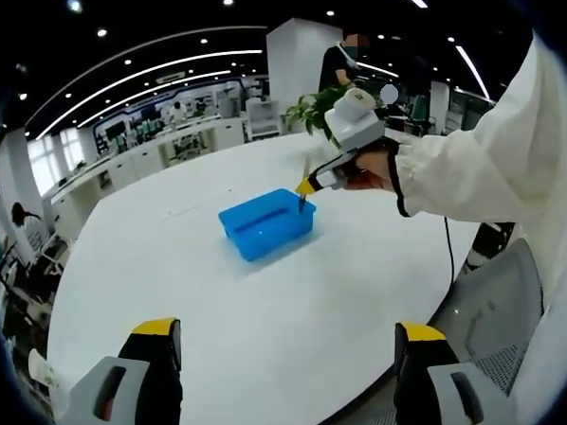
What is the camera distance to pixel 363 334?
216mm

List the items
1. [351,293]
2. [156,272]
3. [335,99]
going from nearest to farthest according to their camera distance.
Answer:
[351,293] → [156,272] → [335,99]

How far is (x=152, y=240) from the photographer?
0.427 metres

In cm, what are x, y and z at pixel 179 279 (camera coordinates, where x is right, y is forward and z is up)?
(-19.4, 32.2, -12.2)

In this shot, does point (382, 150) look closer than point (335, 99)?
Yes

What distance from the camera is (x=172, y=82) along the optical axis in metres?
3.791

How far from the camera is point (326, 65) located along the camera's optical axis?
1.286 m

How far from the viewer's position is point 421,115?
1.252m

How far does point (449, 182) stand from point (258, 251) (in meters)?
0.316

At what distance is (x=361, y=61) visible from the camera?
12.364 feet

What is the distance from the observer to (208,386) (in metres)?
0.166

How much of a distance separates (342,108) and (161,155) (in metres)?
2.698

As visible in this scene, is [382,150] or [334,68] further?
[334,68]

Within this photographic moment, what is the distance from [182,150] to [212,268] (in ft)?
13.957

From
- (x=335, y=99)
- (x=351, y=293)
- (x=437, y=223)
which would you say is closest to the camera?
(x=351, y=293)

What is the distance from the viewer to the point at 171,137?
7.461 feet

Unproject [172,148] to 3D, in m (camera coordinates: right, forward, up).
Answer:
(-2.331, 3.591, 1.380)

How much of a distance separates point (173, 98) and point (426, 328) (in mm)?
5676

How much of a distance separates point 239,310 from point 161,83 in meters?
5.799

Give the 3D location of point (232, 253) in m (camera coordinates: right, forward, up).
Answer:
(-0.099, 0.375, -0.078)

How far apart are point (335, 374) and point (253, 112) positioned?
2.839 m

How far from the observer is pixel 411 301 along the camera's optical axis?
243mm

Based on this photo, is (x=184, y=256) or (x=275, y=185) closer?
(x=184, y=256)
